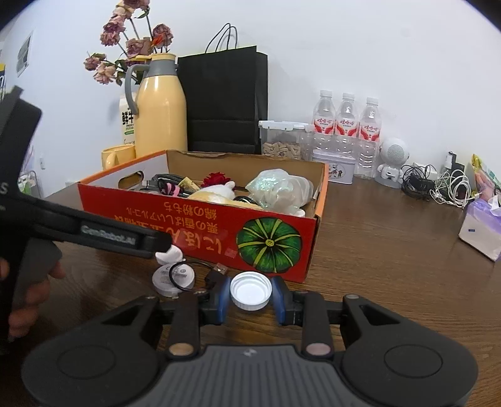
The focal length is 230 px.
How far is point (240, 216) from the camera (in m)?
0.197
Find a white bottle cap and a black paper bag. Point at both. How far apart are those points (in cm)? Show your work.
White bottle cap: at (250, 286), depth ≈ 12.8 cm
Black paper bag: at (224, 100), depth ≈ 53.4 cm
Gap across the image ≈ 36.3 cm
Depth gap = 53.4 − 12.8 = 40.6 cm
Distance = √(gap across the image² + depth gap²) = √(36.3² + 40.6²) = 54.5 cm
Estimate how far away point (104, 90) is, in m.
0.736
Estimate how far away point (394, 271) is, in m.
0.226
